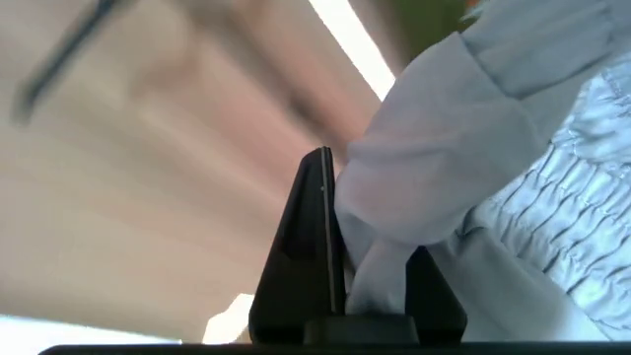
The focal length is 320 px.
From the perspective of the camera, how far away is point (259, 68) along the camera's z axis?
610 millimetres

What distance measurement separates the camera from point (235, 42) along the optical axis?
1.848 feet
